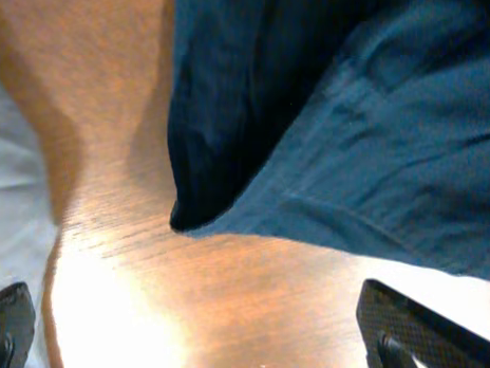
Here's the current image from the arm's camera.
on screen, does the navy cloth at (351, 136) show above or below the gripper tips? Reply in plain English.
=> The navy cloth at (351, 136) appears above the gripper tips in the picture.
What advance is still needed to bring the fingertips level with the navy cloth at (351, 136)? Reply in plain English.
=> Approx. 106 millimeters.
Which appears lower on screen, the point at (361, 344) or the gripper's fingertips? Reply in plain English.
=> In the image, the point at (361, 344) appears lower than the gripper's fingertips.
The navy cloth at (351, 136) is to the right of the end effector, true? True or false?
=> true
